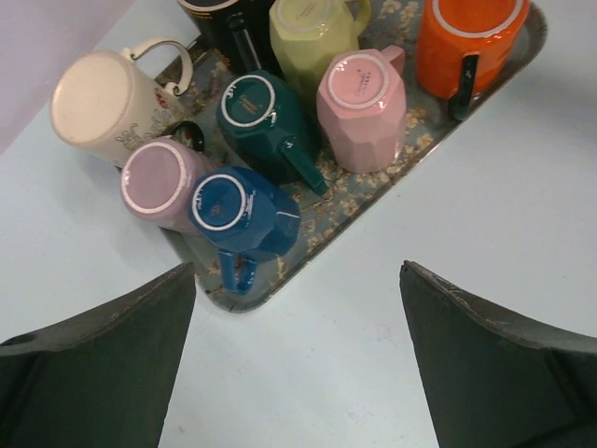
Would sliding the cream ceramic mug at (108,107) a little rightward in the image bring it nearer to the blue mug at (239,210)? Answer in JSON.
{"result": "yes"}

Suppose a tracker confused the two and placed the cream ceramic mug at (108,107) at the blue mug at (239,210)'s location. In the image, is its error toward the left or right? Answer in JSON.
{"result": "right"}

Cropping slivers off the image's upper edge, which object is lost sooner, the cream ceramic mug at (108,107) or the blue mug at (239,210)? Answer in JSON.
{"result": "the cream ceramic mug"}

